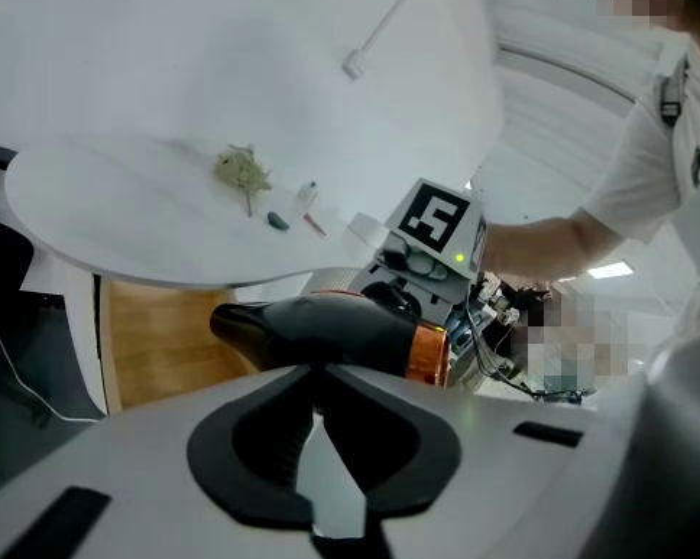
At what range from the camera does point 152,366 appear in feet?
0.830

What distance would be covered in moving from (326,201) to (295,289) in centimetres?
43.7

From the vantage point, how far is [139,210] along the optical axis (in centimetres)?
18.0

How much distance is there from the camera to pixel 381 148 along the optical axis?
975 millimetres

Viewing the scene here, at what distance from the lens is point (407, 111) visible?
915 mm

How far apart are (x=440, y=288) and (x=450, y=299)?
0.014 meters

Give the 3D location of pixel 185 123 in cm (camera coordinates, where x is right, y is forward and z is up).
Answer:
(-44.2, 41.3, 43.3)

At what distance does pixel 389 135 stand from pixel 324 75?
47.1 cm

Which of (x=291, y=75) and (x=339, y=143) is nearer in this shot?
(x=291, y=75)

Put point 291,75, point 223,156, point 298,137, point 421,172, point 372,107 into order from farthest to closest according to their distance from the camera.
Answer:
point 421,172, point 372,107, point 298,137, point 291,75, point 223,156

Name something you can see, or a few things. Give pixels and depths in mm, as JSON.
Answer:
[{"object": "pink stick", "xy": [314, 224], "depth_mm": 577}, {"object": "round white table", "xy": [119, 208], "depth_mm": 157}, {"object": "green sprig", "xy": [240, 171], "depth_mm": 437}]

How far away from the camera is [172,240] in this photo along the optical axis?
0.617ft

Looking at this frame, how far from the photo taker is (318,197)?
0.935m

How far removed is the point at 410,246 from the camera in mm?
201

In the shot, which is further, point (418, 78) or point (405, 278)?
point (418, 78)

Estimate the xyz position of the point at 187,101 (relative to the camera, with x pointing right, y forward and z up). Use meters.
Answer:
(-0.422, 0.378, 0.480)

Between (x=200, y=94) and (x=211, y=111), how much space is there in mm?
60

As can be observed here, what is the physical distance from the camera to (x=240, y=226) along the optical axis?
31.5 cm
